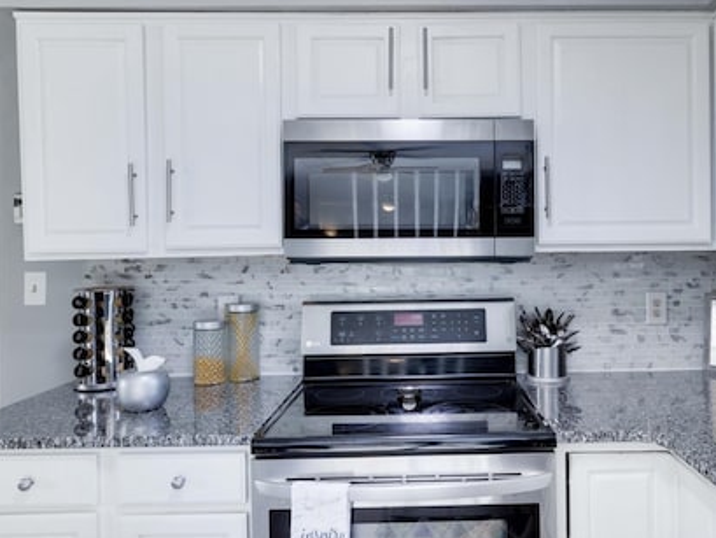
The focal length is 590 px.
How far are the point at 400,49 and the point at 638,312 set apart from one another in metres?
1.27

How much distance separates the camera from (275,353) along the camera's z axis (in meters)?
2.22

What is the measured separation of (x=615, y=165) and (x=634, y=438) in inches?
33.7

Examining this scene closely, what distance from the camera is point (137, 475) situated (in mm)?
1591

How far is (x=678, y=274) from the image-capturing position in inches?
81.2

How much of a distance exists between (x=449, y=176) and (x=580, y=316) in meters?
0.77

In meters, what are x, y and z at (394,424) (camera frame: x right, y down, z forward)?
(0.10, 0.42, 1.58)

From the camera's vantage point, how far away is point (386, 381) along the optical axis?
6.69 ft

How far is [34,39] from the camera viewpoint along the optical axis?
196cm

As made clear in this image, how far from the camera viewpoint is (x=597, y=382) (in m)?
1.93

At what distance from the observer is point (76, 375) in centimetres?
213

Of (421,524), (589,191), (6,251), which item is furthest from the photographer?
(6,251)

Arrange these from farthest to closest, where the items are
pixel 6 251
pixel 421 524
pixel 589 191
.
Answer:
pixel 6 251
pixel 589 191
pixel 421 524

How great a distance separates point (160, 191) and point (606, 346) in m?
1.64

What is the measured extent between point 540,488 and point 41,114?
184cm

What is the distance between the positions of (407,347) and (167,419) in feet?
2.58

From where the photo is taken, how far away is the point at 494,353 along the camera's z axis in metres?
2.01

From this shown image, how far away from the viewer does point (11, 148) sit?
236cm

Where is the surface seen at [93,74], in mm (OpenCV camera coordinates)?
(-816, -610, 1946)

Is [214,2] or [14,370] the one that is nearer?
[214,2]

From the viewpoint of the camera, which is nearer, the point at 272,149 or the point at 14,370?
the point at 272,149

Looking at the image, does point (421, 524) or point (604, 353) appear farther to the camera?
point (604, 353)

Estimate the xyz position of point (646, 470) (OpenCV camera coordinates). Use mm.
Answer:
(738, 515, 1420)
